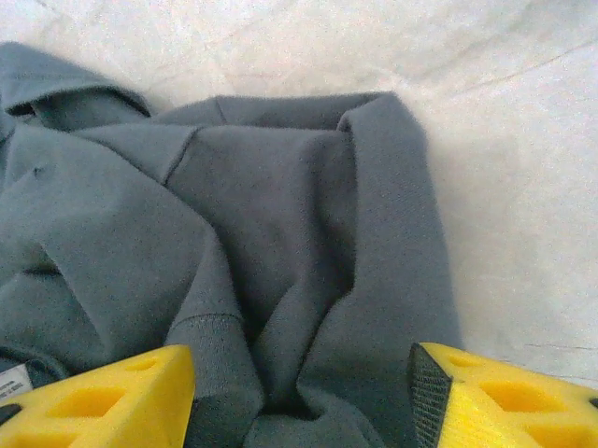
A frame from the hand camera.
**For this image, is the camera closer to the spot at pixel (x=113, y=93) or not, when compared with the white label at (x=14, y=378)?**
no

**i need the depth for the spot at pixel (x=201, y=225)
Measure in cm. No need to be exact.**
Estimated at 13 cm.

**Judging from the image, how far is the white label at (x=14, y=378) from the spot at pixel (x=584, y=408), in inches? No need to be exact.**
Best guess: 6 in.

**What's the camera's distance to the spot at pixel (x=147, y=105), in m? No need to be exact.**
Around 0.18 m.

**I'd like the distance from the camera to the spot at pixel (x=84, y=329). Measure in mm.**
Looks like 128 mm.

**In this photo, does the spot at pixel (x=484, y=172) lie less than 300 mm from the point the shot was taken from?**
yes

